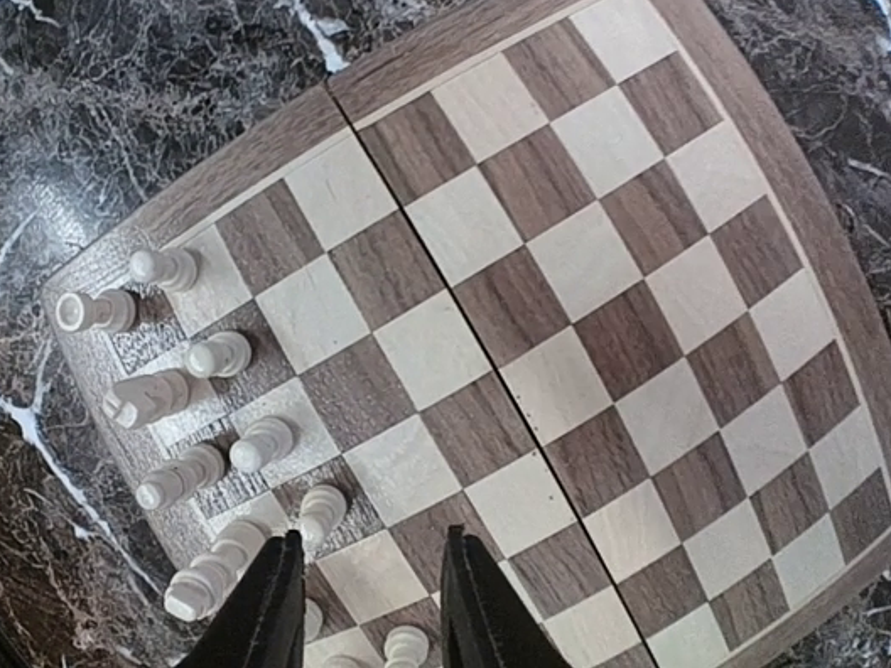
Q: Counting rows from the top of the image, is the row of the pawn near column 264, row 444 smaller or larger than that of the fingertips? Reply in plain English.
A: The row number is smaller for the pawn near column 264, row 444.
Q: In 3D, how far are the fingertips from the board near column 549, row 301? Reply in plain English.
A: Roughly 11.4 centimetres.
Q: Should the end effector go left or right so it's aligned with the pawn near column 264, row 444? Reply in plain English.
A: From what I can see, left.
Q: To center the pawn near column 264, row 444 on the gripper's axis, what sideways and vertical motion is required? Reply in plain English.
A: The gripper should go 3.4 centimetres to the left and 3.6 centimetres down.
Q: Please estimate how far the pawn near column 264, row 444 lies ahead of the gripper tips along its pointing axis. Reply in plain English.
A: Close to 6.9 centimetres.
